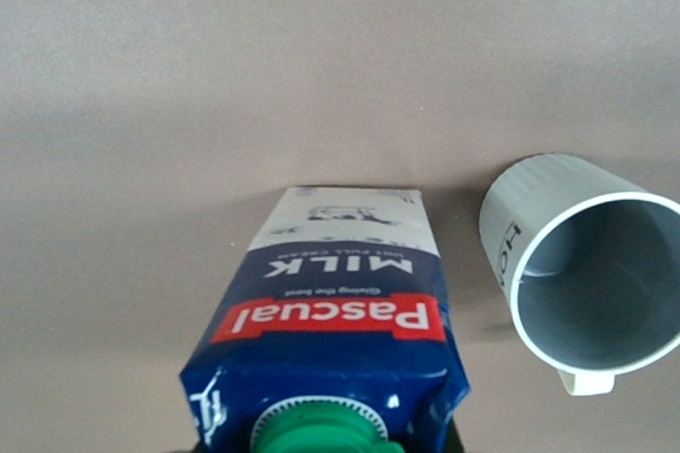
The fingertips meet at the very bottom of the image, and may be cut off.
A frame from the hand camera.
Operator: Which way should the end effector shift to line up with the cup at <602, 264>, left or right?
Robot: right
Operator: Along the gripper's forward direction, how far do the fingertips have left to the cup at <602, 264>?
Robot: 121 millimetres
